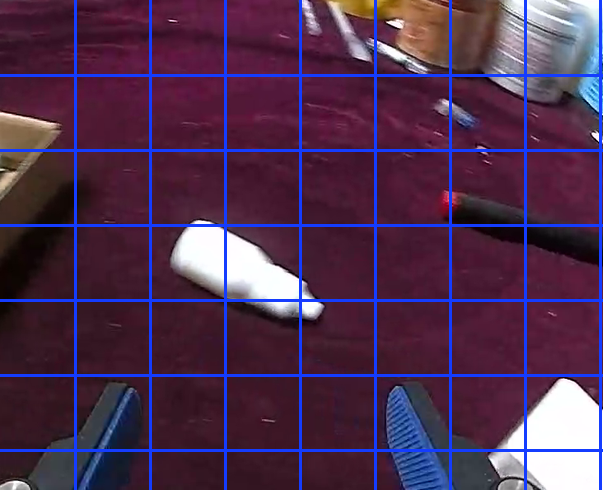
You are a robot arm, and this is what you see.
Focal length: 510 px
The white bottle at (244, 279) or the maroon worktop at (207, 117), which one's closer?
Looks like the white bottle.
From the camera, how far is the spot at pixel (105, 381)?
I'd estimate 19.1 cm.
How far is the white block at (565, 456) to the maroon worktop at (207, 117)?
I'd say 29.0 cm.
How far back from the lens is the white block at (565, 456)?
Its depth is about 16.5 cm.
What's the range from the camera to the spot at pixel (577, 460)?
Estimated at 16.4 cm.
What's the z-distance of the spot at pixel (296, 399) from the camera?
The spot at pixel (296, 399) sits about 19.9 cm away.
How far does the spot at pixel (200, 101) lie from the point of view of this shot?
The camera is 34.7 cm from the spot at pixel (200, 101).
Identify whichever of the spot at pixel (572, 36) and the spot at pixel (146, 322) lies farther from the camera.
The spot at pixel (572, 36) is deeper.
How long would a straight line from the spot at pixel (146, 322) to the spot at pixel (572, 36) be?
I'd say 40.9 cm.
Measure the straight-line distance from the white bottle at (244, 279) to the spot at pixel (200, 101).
Roughly 18.0 cm in a straight line.
